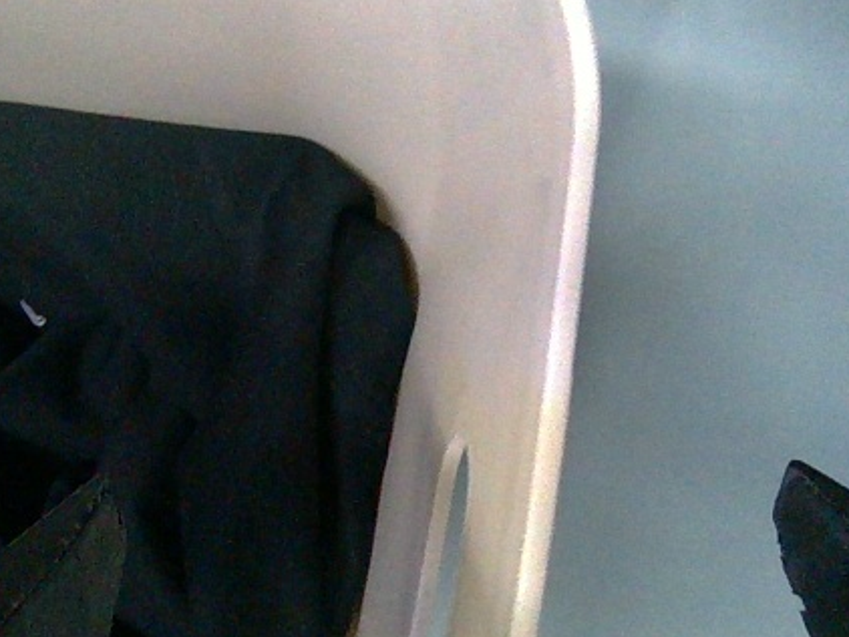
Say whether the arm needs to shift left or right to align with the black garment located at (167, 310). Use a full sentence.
In this image, the black garment located at (167, 310) sits on the gripper's left.
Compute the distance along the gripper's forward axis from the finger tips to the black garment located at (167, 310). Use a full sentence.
The black garment located at (167, 310) lies ahead of the gripper tips, along the gripper axis, by 5 inches.
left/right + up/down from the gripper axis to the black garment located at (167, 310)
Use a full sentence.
To line the gripper up with the black garment located at (167, 310) in its own frame, it should move 3 inches to the left and 2 inches down.
